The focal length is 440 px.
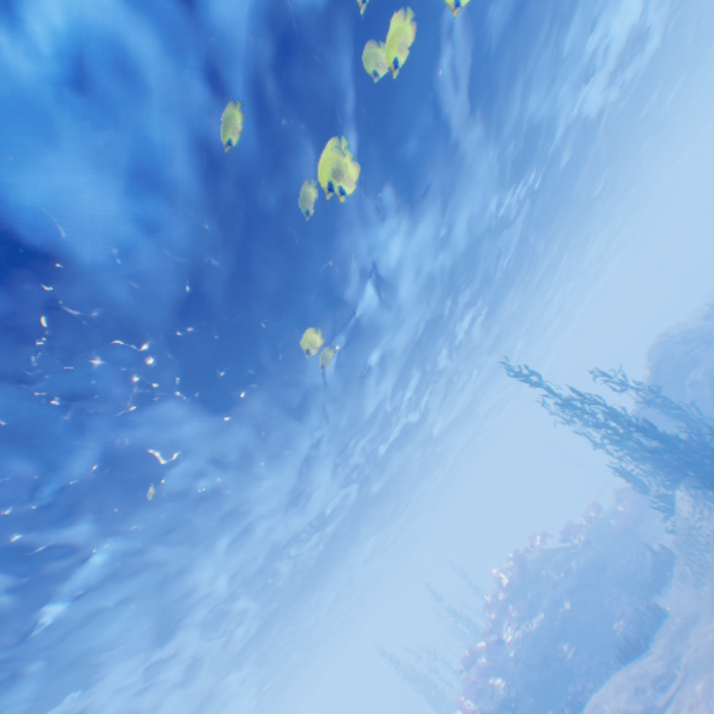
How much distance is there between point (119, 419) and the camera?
8936mm

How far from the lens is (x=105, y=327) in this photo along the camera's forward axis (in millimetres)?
7646

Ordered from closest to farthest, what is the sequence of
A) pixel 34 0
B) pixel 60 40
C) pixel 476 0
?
pixel 34 0, pixel 60 40, pixel 476 0

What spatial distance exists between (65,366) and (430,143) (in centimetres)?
1052

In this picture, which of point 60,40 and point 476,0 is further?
point 476,0

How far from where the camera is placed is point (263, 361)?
38.2ft

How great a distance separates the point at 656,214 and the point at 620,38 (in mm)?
59939

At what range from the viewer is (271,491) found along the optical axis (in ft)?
53.1

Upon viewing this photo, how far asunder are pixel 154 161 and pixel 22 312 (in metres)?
3.05

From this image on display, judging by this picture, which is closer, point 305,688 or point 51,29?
point 51,29

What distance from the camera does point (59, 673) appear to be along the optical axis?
471 inches

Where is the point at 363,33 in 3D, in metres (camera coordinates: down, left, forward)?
(-6.32, -0.13, 8.63)

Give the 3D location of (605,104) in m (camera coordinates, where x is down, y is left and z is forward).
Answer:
(-12.54, -12.34, 21.99)

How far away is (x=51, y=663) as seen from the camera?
11430 mm

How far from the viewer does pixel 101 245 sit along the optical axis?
22.6 ft

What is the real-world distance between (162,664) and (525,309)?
3030 cm

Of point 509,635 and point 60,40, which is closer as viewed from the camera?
point 60,40

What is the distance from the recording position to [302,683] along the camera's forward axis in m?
47.5

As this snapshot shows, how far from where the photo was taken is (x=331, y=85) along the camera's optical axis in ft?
28.4

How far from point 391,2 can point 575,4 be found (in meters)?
9.70

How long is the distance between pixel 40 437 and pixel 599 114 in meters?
26.5

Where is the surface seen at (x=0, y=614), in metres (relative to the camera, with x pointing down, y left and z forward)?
(5.56, 7.70, 9.21)

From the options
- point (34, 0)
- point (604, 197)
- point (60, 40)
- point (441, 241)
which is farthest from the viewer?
point (604, 197)
